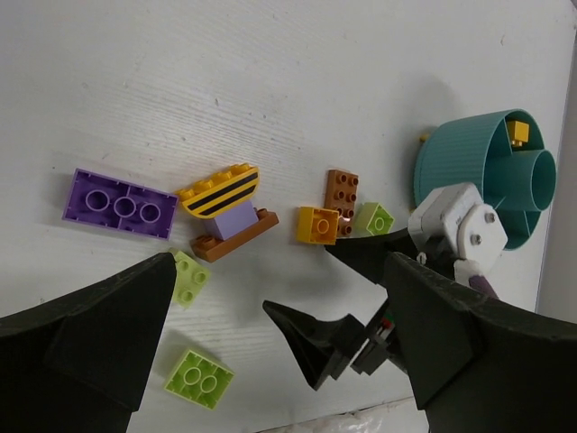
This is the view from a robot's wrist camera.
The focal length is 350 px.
How far sideways must you move the gripper to be aligned with the purple brick @ (101, 200), in inches? Leave out the unit. Count right as positive.
-4.4
How far forward until the jaws are level with the teal divided bowl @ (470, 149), in inches? Leave out the unit.
7.4
State the lateral offset of the yellow lego @ (317, 227) with respect to the gripper tips. [inches] Leave out the unit. Positive means right.
1.2
What's the distance to the purple brick @ (101, 200) from the camera position, in inches? Leave out the unit.
8.6
Please estimate how far the yellow lego @ (317, 227) lies ahead of the gripper tips along its pointing axis. [inches] Leave out the unit.
4.4
How far should the hand move laterally to line up with the teal divided bowl, in inches? Leave out the unit. Count right as positive.
7.1
